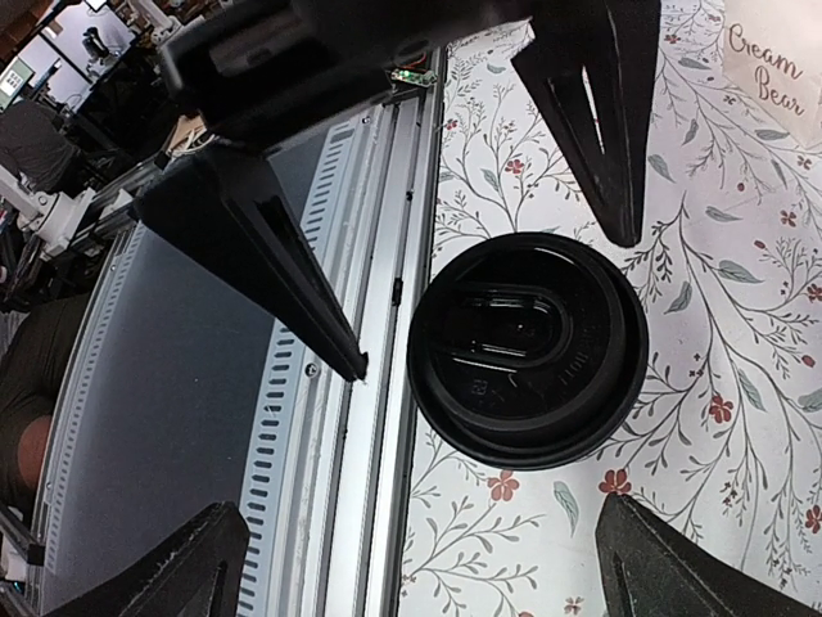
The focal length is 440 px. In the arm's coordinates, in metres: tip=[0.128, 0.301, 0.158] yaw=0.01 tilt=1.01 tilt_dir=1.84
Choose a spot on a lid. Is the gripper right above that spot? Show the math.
Lid: at (529, 341)
Where the gripper would land: (524, 526)
Offset right in the image ~ 0.028 m
Offset up in the image ~ 0.057 m
Image right, in the arm's axes = (cos(yaw), sin(yaw)) = (cos(0.01), sin(0.01)) = (1.000, 0.010)
Image up, in the arm's axes = (-sin(yaw), cos(yaw)) = (-0.010, 1.000)
Move = offset right * image right + offset up * image up = 0.028 * (1.000, 0.010) + 0.057 * (-0.010, 1.000) = (0.027, 0.057) m
Goal = tip + move = (0.128, 0.301) + (0.027, 0.057) = (0.155, 0.358) m
Distance to move = sqrt(0.027**2 + 0.057**2) = 0.063 m
Lined up (within 0.02 m)? 0.063 >= 0.02, so no
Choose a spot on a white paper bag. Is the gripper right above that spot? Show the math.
White paper bag: at (754, 63)
Where the gripper would land: (524, 526)
Offset right in the image ~ 0.254 m
Offset up in the image ~ 0.279 m
Image right, in the arm's axes = (cos(yaw), sin(yaw)) = (cos(0.01), sin(0.01)) = (1.000, 0.010)
Image up, in the arm's axes = (-sin(yaw), cos(yaw)) = (-0.010, 1.000)
Move = offset right * image right + offset up * image up = 0.254 * (1.000, 0.010) + 0.279 * (-0.010, 1.000) = (0.251, 0.282) m
Goal = tip + move = (0.128, 0.301) + (0.251, 0.282) = (0.379, 0.583) m
Distance to move = sqrt(0.251**2 + 0.282**2) = 0.378 m
Lined up (within 0.02 m)? 0.378 >= 0.02, so no
